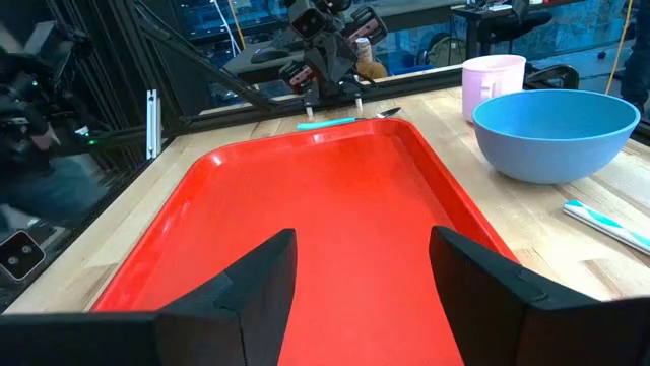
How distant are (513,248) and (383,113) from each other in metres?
0.368

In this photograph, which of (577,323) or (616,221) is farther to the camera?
(616,221)

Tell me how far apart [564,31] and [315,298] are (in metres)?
3.724

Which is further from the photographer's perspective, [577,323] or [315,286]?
[315,286]

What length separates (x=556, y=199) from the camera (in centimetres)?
32.4

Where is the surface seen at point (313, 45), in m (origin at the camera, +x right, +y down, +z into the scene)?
(-0.025, -0.217, 0.515)

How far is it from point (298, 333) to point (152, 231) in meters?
0.225

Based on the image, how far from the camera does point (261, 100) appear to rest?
2.342 feet

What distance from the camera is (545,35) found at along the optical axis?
9.766 feet

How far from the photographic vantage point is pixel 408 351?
0.221 m

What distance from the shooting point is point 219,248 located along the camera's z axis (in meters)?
0.347

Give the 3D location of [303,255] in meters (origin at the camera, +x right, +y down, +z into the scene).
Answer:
(-0.025, 0.070, 0.318)

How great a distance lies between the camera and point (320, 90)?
27.35 inches

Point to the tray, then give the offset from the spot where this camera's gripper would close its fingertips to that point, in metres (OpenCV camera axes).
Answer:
(325,193), offset (-0.015, -0.006, 0.294)

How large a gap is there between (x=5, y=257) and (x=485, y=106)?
0.549 m

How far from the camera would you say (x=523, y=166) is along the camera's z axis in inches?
13.00

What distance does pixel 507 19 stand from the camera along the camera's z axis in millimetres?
2647

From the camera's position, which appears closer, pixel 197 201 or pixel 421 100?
pixel 197 201
